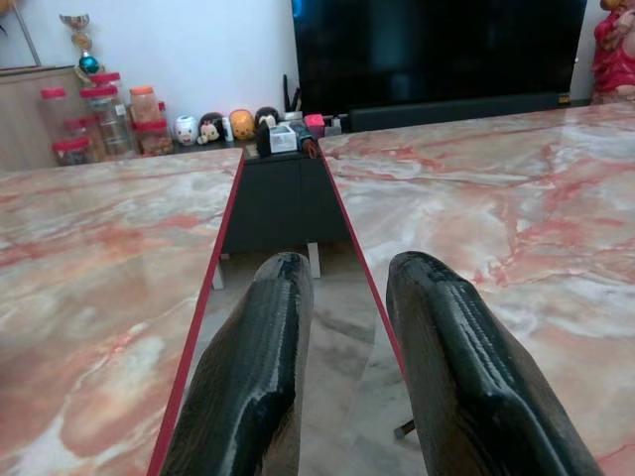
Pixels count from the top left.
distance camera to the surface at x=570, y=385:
23 cm
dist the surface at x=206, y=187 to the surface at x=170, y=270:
25 cm
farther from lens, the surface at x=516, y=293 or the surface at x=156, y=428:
The surface at x=516, y=293
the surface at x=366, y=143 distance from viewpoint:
77 cm
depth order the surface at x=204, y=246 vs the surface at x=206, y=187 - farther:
The surface at x=206, y=187
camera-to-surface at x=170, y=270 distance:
40 cm
